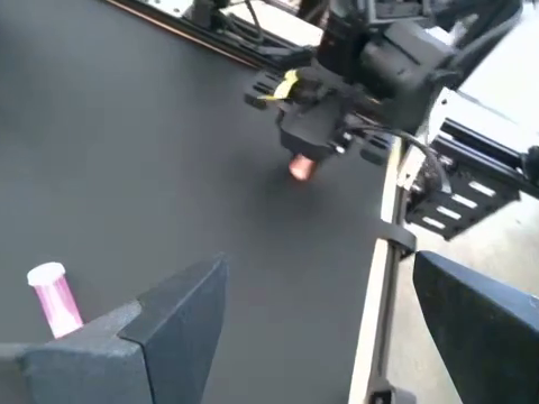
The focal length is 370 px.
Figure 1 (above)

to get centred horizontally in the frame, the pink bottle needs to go right.
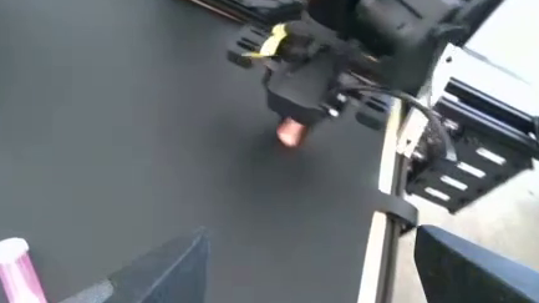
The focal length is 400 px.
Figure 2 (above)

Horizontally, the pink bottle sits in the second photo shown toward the left.
